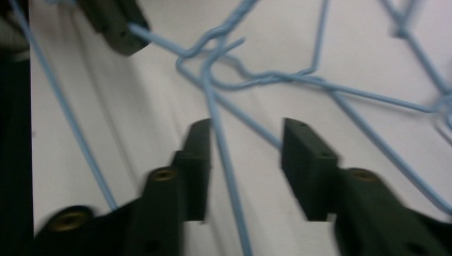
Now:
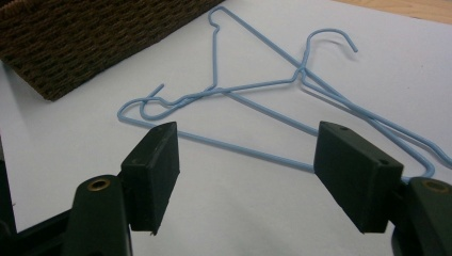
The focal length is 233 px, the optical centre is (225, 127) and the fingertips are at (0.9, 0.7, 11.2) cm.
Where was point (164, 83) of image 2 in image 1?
[246, 38]
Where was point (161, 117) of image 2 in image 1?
[232, 89]
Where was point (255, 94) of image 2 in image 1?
[367, 107]
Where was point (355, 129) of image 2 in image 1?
out of view
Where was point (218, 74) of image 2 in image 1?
[320, 54]
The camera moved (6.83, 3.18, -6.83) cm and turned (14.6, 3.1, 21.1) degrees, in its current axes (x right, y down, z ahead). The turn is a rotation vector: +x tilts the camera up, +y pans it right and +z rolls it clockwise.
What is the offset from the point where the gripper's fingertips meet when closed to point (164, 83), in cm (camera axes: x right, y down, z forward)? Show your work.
Match in image 1: (246, 38)
Lens distortion: small
Corrected for the turn = (246, 38) rotated by (-14.6, -3.1, -21.1) degrees = (212, 101)
Disparity in x = 212 - 164 = 48 px
Pixels from centre = 212 - 225 = -13 px
Depth = (focal length × move right - pixels from centre × move ahead) / disparity = (233 × 6.83 - (-13) × (-6.83)) / 48 = (1591.39 - 88.79) / 48 = 1502.6 / 48 = 31.3 cm
Right of the camera = (x - centre x) × depth / focal length = (164 - 225) × 31.3 / 233 = -8.2 cm
Down from the camera = (y - centre y) × depth / focal length = (83 - 127) × 31.3 / 233 = -5.9 cm
From the fingertips = (right, down, depth) - fingertips = (-8.2, -5.9, 31.3) - (0.9, 0.7, 11.2) = (-9.1, -6.6, 20.1) cm
If I closed now, would that point be between the fingertips? no
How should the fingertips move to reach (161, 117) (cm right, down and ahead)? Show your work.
Match in image 1: (232, 89)
Lens distortion: small
Corrected for the turn = (232, 89) rotated by (-14.6, -3.1, -21.1) degrees = (216, 150)
Disparity in x = 216 - 161 = 55 px
Pixels from centre = 216 - 225 = -9 px
Depth = (focal length × move right - pixels from centre × move ahead) / disparity = (233 × 6.83 - (-9) × (-6.83)) / 55 = (1591.39 - 61.47) / 55 = 1529.92 / 55 = 27.8 cm
Right of the camera = (x - centre x) × depth / focal length = (161 - 225) × 27.8 / 233 = -7.6 cm
Down from the camera = (y - centre y) × depth / focal length = (117 - 127) × 27.8 / 233 = -1.2 cm
From the fingertips = (right, down, depth) - fingertips = (-7.6, -1.2, 27.8) - (0.9, 0.7, 11.2) = (-8.5, -1.9, 16.6) cm
If I closed now, would that point be between the fingertips? no
